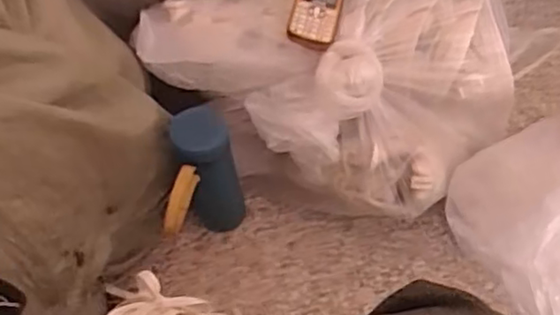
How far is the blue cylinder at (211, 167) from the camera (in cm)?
82.8
